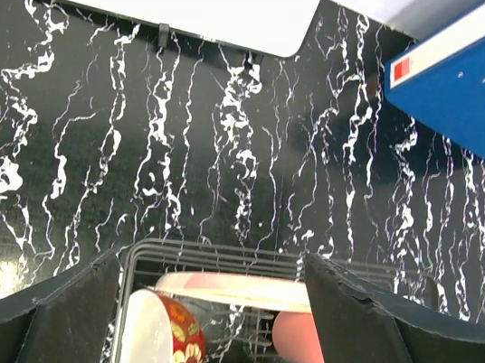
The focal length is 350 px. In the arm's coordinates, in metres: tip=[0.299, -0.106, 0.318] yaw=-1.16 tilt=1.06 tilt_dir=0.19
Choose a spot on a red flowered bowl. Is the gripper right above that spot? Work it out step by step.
Red flowered bowl: at (163, 351)
Going straight down, the gripper lands at: (126, 264)
Gap right in the image ≈ 0.022 m
Gap up in the image ≈ -0.078 m
Image right, in the arm's axes = (cos(yaw), sin(yaw)) = (cos(-1.16), sin(-1.16)) = (0.399, -0.917)
Image up, in the arm's axes = (-sin(yaw), cos(yaw)) = (0.917, 0.399)
Move = gap right × image right + gap up × image up = 0.022 × (0.399, -0.917) + (-0.078) × (0.917, 0.399) = (-0.063, -0.051) m
New position = tip + move = (0.299, -0.106) + (-0.063, -0.051) = (0.236, -0.157) m
Distance to move = √((-0.063)² + (-0.051)²) = 0.081 m
Lined up (within 0.02 m)? 0.081 ≥ 0.02, so no
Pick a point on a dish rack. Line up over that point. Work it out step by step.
Dish rack: at (237, 330)
Going straight down, the gripper lands at: (126, 264)
Gap right in the image ≈ 0.150 m
Gap up in the image ≈ -0.087 m
Image right, in the arm's axes = (cos(yaw), sin(yaw)) = (cos(-1.16), sin(-1.16)) = (0.399, -0.917)
Image up, in the arm's axes = (-sin(yaw), cos(yaw)) = (0.917, 0.399)
Move = gap right × image right + gap up × image up = 0.150 × (0.399, -0.917) + (-0.087) × (0.917, 0.399) = (-0.020, -0.172) m
New position = tip + move = (0.299, -0.106) + (-0.020, -0.172) = (0.279, -0.278) m
Distance to move = √((-0.020)² + (-0.172)²) = 0.173 m
Already lined up (within 0.02 m)? 0.173 ≥ 0.02, so no
